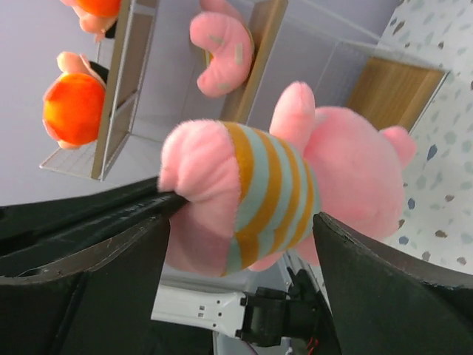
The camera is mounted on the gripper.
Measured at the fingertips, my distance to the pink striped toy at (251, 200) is 1.1 cm.
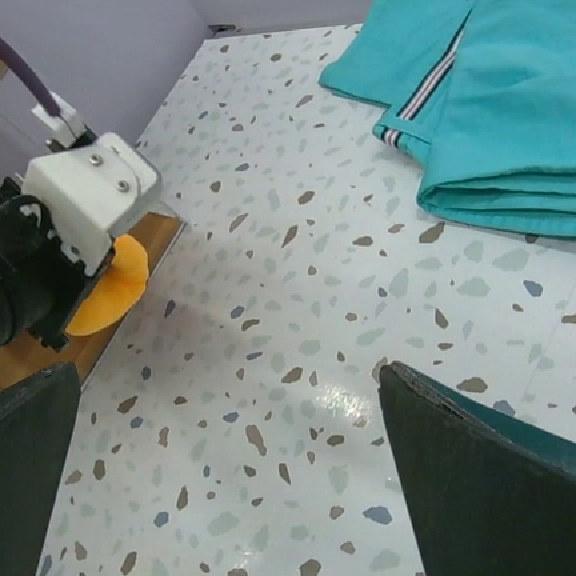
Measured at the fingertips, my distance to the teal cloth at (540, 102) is 35.6 cm.
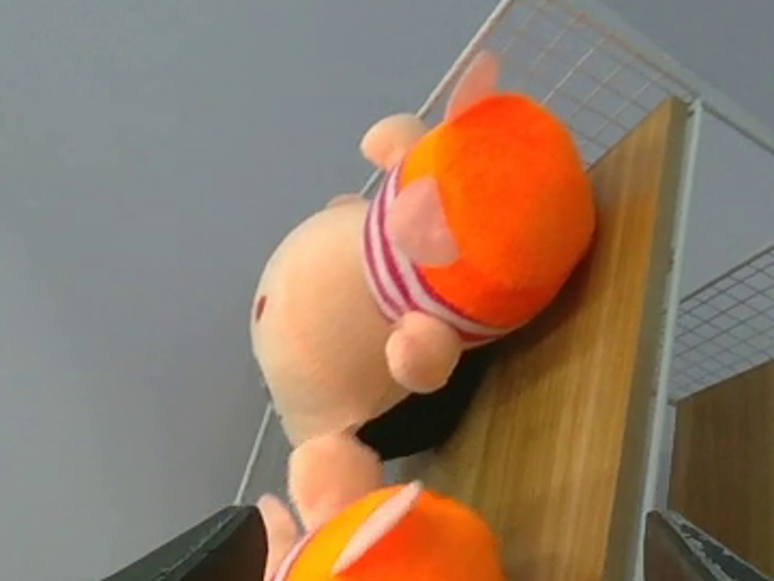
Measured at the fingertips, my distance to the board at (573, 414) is 12.8 cm.
